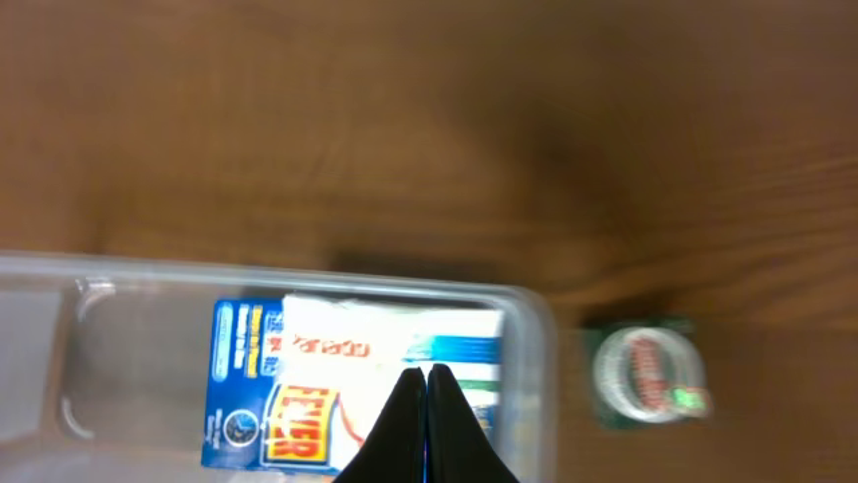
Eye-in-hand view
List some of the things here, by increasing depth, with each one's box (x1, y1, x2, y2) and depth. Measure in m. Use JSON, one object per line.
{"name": "blue and white packet", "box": [201, 295, 503, 475], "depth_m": 0.267}
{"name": "gray plastic tray", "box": [0, 254, 556, 483], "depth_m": 0.301}

